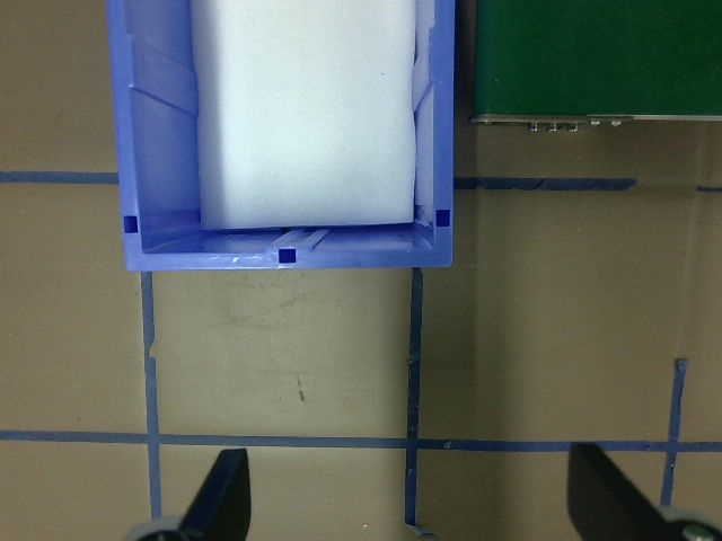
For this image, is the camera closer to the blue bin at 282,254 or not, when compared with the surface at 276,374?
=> Yes.
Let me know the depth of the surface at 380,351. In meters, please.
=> 0.476 meters.
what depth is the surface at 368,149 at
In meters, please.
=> 0.413 meters.
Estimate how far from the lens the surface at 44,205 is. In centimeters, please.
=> 46.4 centimeters.
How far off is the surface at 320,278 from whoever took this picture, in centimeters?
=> 46.7 centimeters.
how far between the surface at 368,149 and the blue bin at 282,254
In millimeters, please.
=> 136 millimeters.
